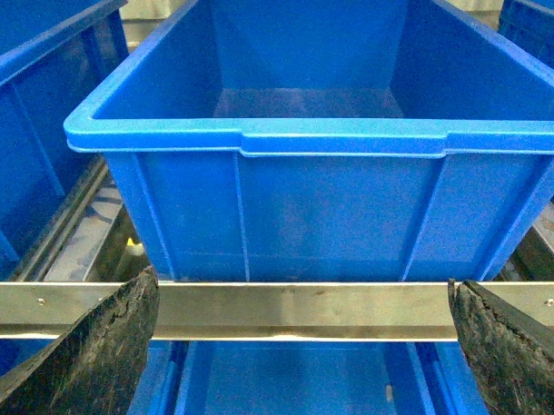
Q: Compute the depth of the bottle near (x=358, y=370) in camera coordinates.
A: No bottle in view, so I can't say.
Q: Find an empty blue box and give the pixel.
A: (x=330, y=136)
